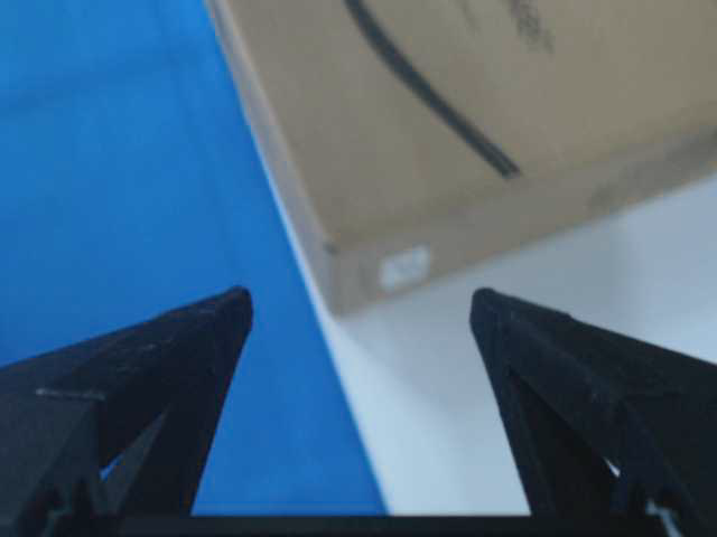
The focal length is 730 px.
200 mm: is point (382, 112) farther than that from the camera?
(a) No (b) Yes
b
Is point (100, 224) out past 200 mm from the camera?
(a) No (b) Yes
b
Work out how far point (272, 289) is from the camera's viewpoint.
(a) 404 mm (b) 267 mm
a
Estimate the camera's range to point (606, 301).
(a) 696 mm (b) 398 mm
b
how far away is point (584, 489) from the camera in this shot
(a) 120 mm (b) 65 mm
a
